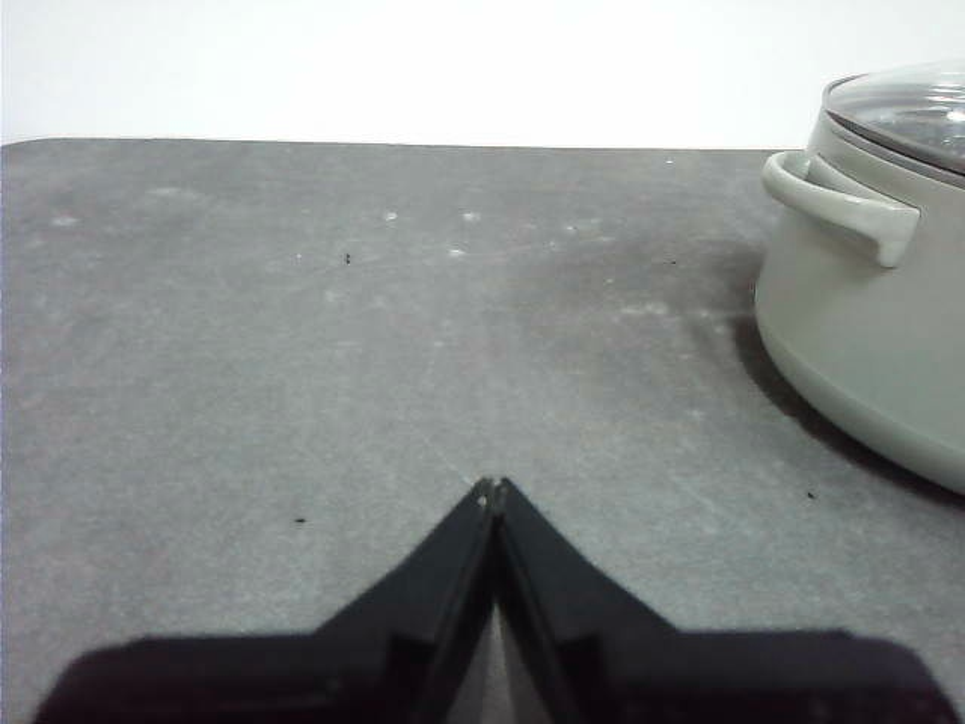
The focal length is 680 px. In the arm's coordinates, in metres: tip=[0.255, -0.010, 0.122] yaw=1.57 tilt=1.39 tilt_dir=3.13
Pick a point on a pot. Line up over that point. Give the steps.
Pot: at (875, 302)
Going straight down, the gripper lands: below the picture
Offset right in the picture ≈ 0.160 m
Offset up in the picture ≈ 0.157 m
Picture right, in the arm's axes = (cos(yaw), sin(yaw)) = (cos(1.57), sin(1.57)) = (0.001, 1.000)
Picture up, in the arm's axes = (-sin(yaw), cos(yaw)) = (-1.000, 0.001)
Move = offset right · picture right + offset up · picture up = 0.160 · (0.001, 1.000) + 0.157 · (-1.000, 0.001) = (-0.157, 0.160) m
Goal = tip + move = (0.255, -0.010) + (-0.157, 0.160) = (0.098, 0.150) m
Length of the move = √((-0.157)² + 0.160²) = 0.224 m
Lined up before moving (within 0.02 m)? 0.224 ≥ 0.02, so no
